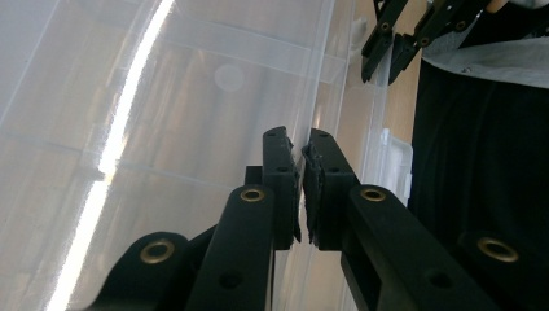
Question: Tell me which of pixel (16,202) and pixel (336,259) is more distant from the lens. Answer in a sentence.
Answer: Between pixel (16,202) and pixel (336,259), the greater distance from the camera belongs to pixel (336,259).

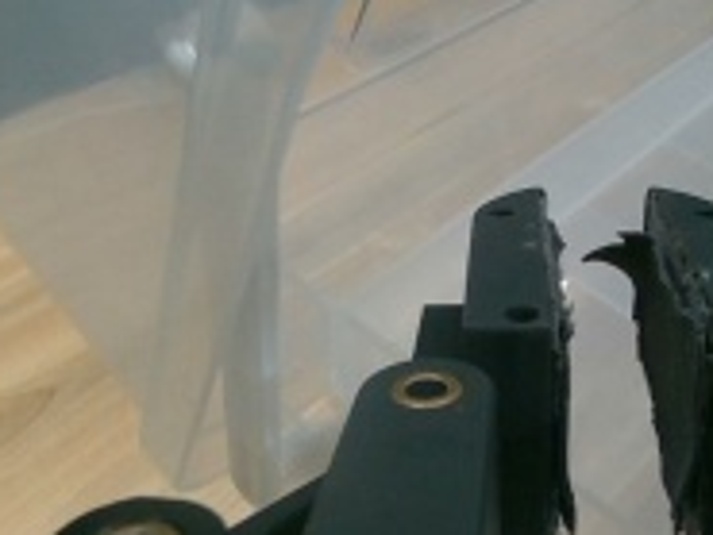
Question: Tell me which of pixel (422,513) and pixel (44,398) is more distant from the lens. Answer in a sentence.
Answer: Between pixel (422,513) and pixel (44,398), the greater distance from the camera belongs to pixel (44,398).

